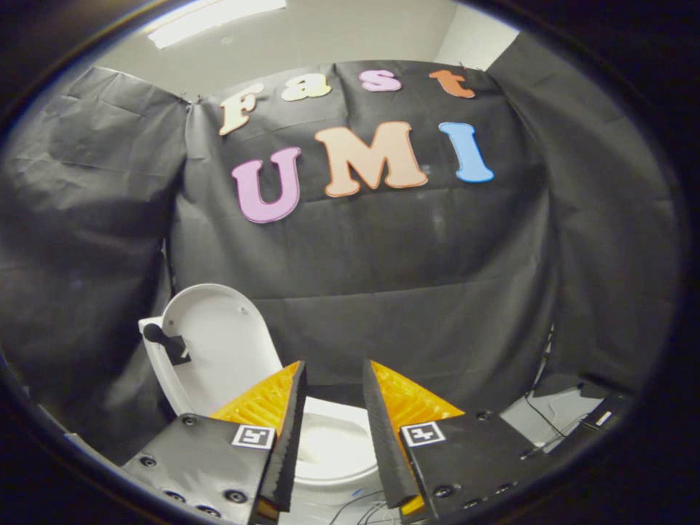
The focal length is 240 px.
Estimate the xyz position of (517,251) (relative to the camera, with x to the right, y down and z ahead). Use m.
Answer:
(0.582, -0.049, 0.682)

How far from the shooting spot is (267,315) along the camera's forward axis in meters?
0.800

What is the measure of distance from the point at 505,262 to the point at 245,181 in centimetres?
101.2

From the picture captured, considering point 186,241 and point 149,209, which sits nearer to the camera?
point 149,209

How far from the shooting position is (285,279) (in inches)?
31.59

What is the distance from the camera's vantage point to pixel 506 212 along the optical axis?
2.235 ft

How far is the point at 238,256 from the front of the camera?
0.824 m

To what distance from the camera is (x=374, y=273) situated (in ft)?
2.491

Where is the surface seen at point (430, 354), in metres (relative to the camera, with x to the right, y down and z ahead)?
(0.277, 0.350, 0.720)

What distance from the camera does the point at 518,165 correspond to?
0.650 m

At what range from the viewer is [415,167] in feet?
2.316

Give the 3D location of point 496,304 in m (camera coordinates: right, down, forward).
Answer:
(0.500, 0.156, 0.693)

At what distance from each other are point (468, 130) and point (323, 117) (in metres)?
0.544

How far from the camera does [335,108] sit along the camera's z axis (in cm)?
74.1

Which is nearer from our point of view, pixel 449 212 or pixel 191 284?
pixel 449 212

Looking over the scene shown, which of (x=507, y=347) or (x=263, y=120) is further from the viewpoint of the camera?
(x=263, y=120)

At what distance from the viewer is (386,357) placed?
740 mm

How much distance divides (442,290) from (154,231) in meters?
1.103

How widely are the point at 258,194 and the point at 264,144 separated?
0.245 m

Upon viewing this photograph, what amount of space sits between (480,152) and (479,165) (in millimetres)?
68

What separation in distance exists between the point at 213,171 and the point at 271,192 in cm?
35.1
